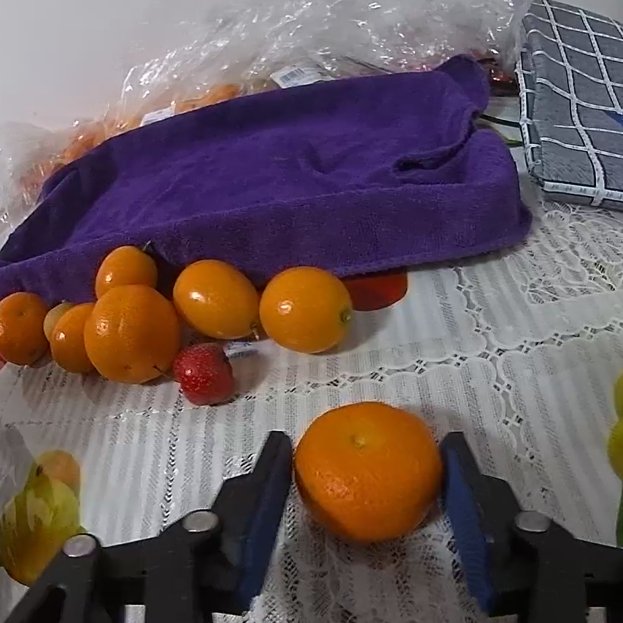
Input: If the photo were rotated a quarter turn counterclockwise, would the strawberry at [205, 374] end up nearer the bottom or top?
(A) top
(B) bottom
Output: (B)
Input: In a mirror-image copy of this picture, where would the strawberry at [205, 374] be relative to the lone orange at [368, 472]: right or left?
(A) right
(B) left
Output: (A)
